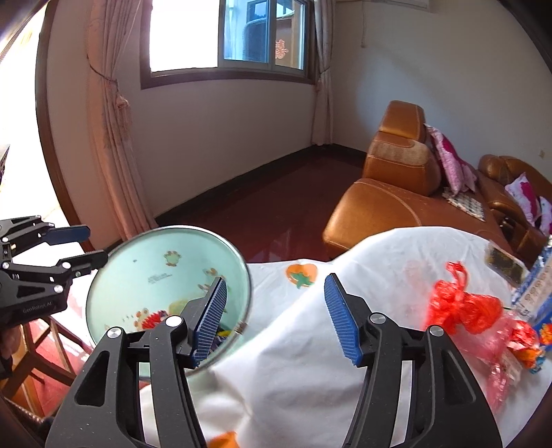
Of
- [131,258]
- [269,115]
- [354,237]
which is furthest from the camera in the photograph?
[269,115]

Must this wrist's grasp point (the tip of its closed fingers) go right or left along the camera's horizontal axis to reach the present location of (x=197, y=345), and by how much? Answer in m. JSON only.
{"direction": "left", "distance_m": 0.030}

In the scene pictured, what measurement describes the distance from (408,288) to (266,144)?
1768mm

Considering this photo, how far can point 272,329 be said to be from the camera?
6.73 inches

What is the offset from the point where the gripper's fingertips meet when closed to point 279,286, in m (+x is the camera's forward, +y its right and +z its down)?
(0.369, 0.015, 0.109)

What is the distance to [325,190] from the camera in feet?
5.900

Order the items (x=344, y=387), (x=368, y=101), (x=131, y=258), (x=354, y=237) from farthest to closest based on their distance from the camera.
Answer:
(x=368, y=101)
(x=354, y=237)
(x=131, y=258)
(x=344, y=387)

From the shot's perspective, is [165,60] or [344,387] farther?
[165,60]

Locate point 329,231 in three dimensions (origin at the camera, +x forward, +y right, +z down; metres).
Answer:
(0.802, 0.216, 0.019)

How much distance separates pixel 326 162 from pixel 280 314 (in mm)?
2203

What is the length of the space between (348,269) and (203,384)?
191 mm

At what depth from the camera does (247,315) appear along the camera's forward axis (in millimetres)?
193

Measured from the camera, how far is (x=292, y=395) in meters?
0.115

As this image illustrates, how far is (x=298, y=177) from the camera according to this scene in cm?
200.4

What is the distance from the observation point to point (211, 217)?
142.3 centimetres

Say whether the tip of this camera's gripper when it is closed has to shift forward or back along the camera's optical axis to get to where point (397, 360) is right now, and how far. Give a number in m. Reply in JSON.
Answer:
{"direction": "back", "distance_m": 0.079}

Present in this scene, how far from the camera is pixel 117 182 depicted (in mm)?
771

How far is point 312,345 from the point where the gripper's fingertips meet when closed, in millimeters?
71

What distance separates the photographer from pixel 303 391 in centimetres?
11.8

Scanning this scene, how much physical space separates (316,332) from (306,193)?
1.655 metres

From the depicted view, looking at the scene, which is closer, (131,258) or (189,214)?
(131,258)

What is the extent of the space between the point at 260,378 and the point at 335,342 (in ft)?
0.225

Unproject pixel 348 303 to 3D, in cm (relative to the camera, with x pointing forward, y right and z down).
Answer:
(8.9, 3.5, 3.5)

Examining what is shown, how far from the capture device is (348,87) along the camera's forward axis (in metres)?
2.033

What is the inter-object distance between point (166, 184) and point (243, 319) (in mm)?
1195

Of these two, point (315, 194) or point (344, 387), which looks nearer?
point (344, 387)

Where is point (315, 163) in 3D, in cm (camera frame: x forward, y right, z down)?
(229.2, 47.2, -70.0)
